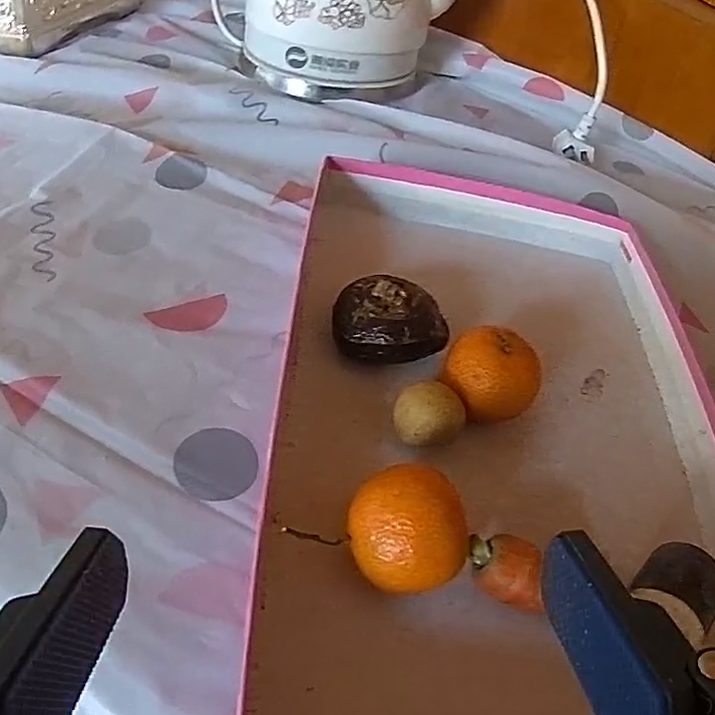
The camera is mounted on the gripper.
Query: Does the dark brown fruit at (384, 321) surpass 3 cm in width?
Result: Yes
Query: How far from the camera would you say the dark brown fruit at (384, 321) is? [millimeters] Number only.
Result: 245
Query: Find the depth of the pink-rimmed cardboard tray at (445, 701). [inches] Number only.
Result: 6.7
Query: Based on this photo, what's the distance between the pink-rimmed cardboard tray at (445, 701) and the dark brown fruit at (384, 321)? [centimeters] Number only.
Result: 14.4
